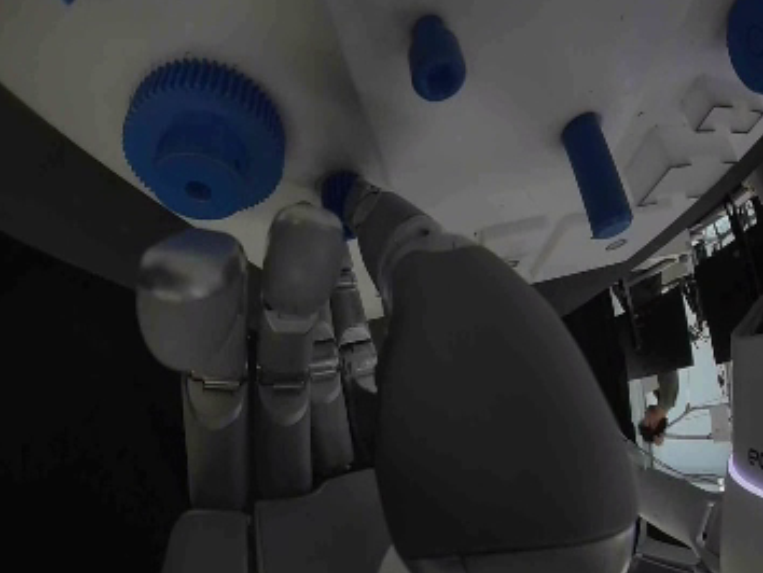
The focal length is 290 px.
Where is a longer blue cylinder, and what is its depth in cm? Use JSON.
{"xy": [595, 171], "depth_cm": 8.5}
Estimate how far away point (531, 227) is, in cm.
19.1
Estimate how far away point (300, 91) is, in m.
0.083
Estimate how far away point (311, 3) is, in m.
0.059
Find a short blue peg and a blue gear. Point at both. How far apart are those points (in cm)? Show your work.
Short blue peg: at (436, 57), depth ≈ 5.5 cm
Blue gear: at (203, 141), depth ≈ 7.2 cm
Offset across the image ≈ 6.9 cm
Depth offset = 7.2 - 5.5 = 1.7 cm
Total distance = √(offset across the image² + depth offset²) = √(6.9² + 1.7²) = 7.1 cm
